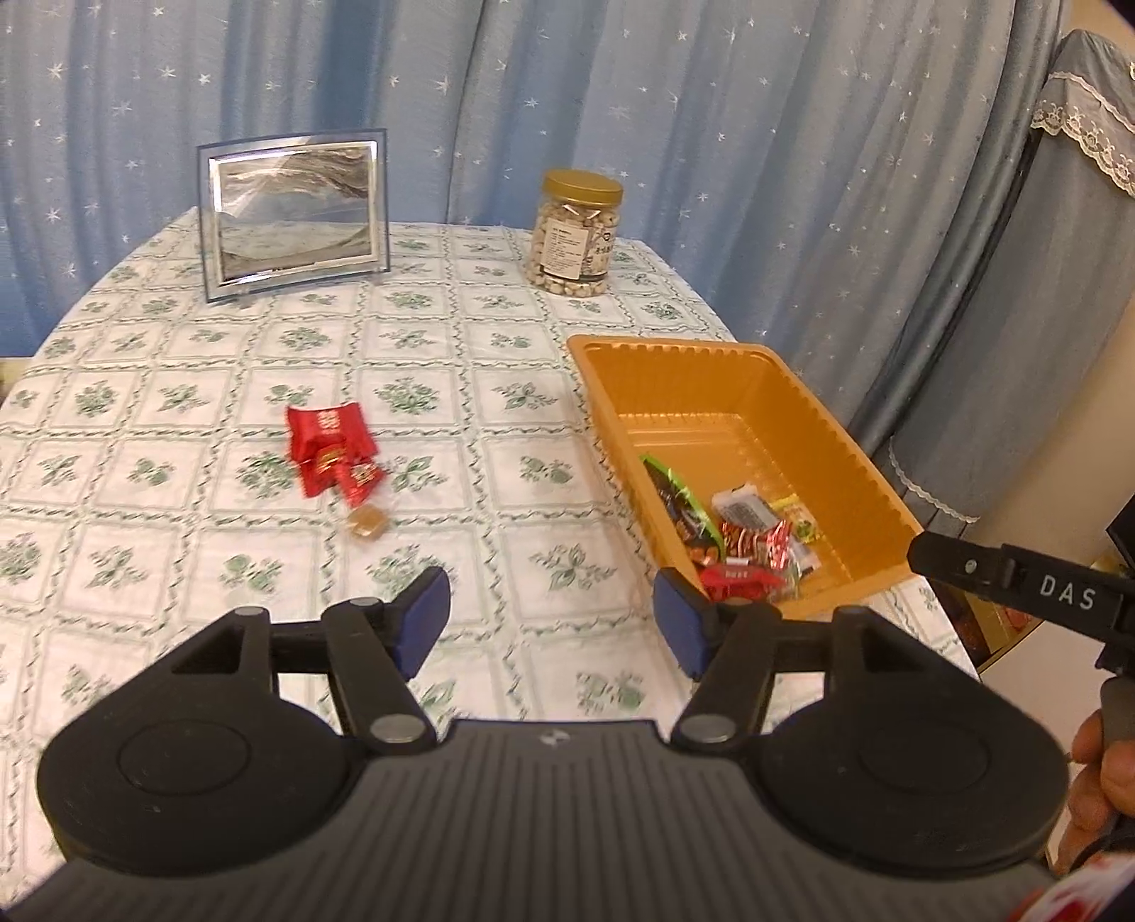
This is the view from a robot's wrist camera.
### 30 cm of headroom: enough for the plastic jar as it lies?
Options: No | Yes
Yes

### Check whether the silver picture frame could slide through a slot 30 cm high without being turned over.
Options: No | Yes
Yes

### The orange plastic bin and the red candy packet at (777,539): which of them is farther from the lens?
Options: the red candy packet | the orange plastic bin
the orange plastic bin

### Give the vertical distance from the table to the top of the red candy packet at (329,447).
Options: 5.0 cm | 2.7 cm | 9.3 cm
2.7 cm

